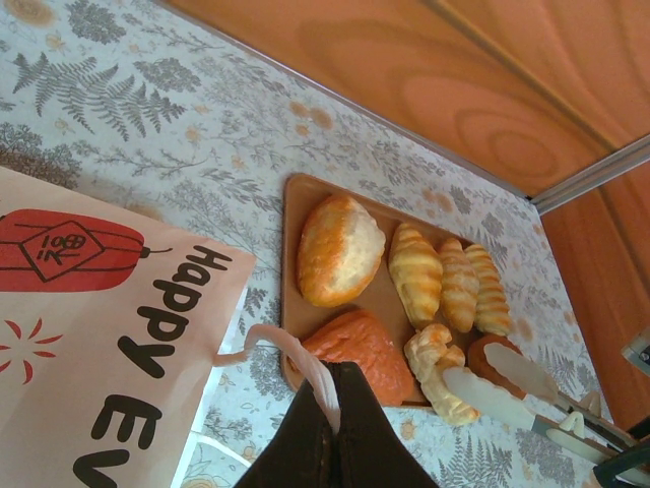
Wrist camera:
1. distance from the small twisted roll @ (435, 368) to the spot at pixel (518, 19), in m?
Approx. 0.525 m.
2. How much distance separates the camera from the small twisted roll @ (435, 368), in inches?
Approx. 17.3 in.
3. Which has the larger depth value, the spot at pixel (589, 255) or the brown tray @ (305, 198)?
The spot at pixel (589, 255).
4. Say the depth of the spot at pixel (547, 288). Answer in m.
Approx. 0.774 m.
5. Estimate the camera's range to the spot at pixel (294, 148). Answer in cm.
Approx. 52.8 cm.
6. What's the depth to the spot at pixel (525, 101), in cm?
Approx. 72.3 cm.
